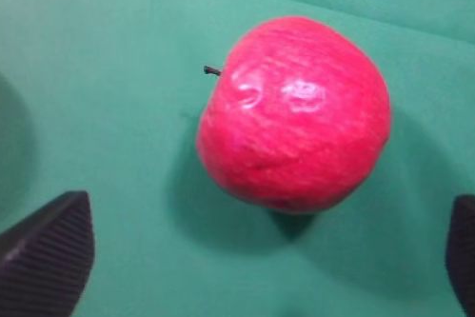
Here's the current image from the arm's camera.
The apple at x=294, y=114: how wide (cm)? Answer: 6.4 cm
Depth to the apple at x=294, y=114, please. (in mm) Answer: 155 mm
